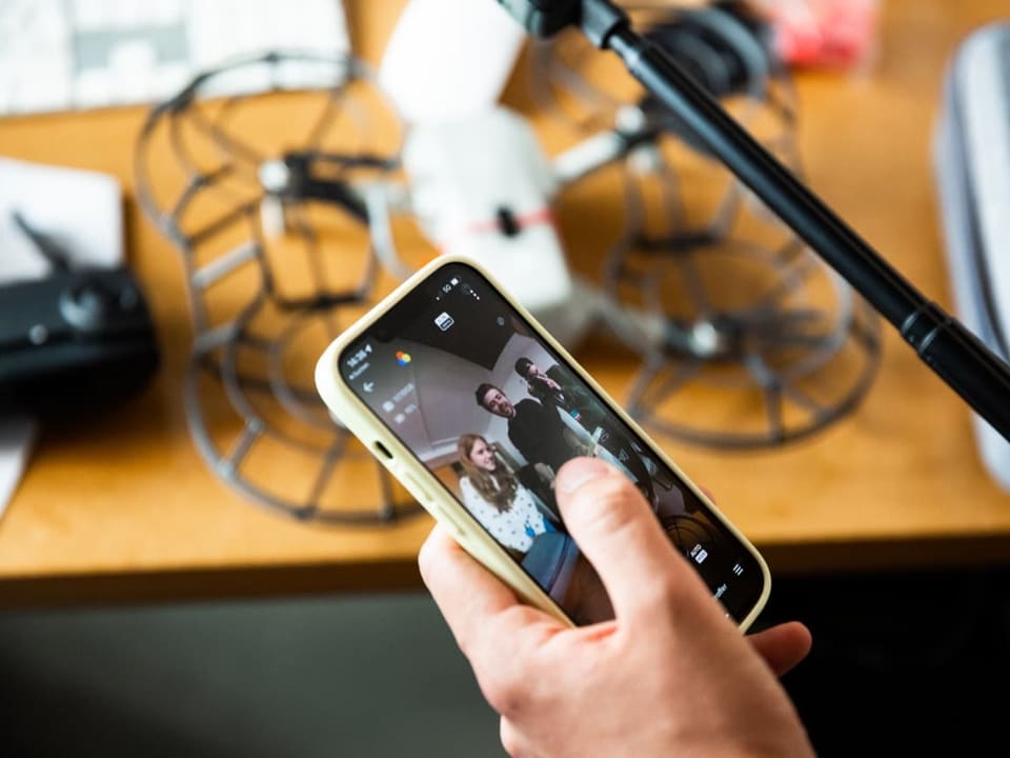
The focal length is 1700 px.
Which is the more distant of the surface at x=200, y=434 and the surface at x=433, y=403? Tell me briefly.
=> That would be the surface at x=200, y=434.
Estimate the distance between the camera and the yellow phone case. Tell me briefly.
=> About 0.515 m from the camera.
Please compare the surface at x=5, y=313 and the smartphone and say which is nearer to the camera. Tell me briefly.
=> The smartphone sits closer.
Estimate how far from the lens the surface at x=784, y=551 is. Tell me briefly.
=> 0.711 m.
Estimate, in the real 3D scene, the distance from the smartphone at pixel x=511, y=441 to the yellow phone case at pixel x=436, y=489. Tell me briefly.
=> Straight line: 0.035 m.
